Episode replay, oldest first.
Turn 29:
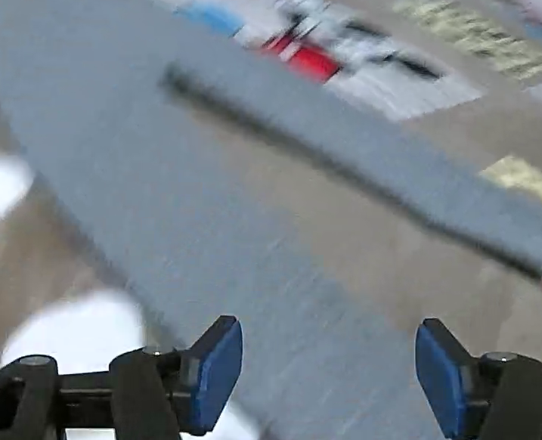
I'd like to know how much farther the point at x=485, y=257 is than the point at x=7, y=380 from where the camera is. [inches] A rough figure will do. 11
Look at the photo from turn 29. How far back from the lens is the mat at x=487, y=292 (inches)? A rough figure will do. 13
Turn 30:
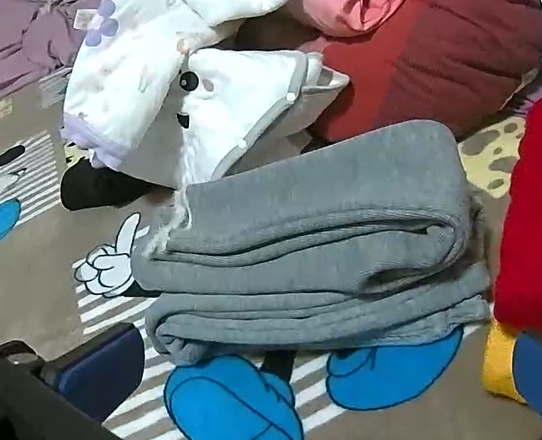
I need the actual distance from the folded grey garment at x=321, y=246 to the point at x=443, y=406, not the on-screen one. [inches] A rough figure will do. 5
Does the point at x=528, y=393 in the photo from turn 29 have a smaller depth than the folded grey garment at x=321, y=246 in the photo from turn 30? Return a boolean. True
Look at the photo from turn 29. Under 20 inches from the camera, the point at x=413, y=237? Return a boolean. True
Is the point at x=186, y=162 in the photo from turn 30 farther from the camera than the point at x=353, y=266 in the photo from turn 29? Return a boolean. True
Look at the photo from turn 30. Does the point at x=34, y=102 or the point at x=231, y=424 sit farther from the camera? point at x=34, y=102
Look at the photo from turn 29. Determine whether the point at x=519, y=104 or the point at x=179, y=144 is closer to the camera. point at x=179, y=144
